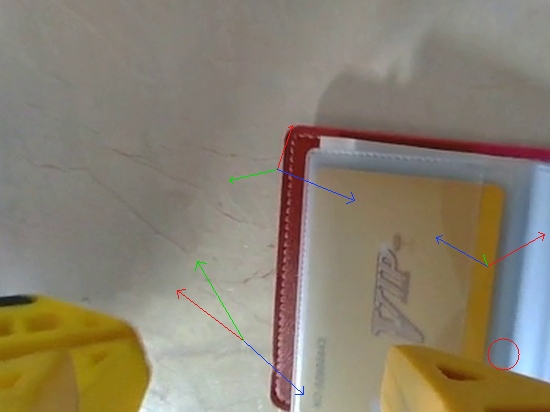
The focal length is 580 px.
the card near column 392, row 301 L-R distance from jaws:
Right: 5.2 centimeters
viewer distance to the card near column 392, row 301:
17.8 centimeters
